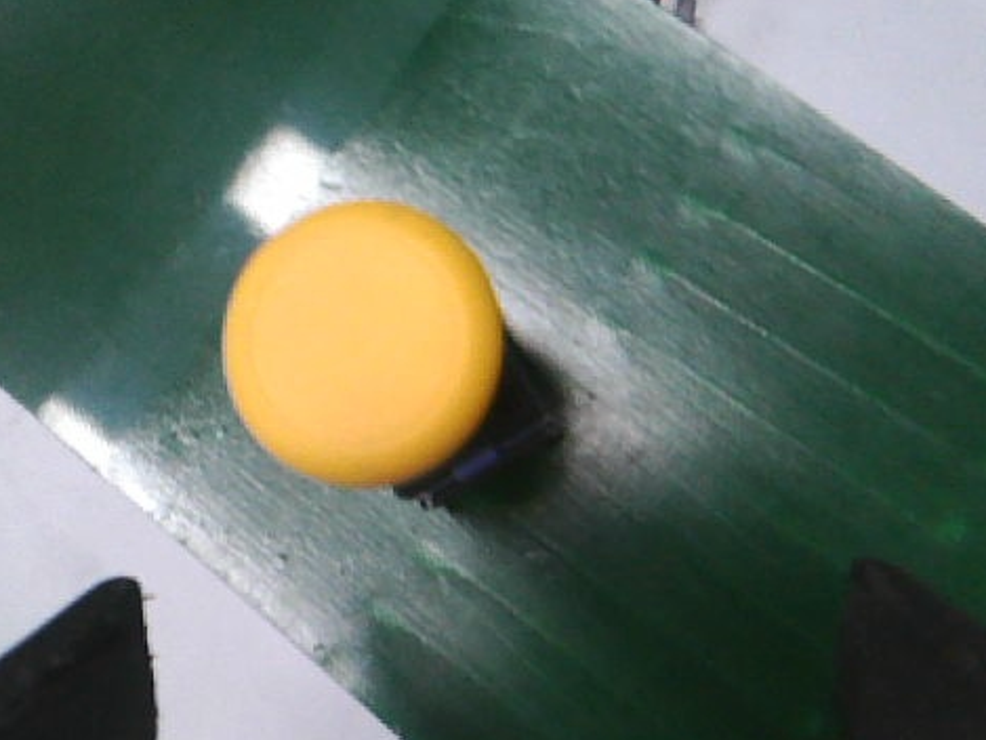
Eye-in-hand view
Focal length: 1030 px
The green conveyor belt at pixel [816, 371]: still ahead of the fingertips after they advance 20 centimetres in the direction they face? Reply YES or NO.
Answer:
NO
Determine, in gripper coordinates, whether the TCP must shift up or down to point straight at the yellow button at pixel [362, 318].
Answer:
up
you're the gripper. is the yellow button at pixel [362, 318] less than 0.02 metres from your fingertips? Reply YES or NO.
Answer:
NO
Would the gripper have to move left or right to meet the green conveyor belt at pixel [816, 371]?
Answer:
right
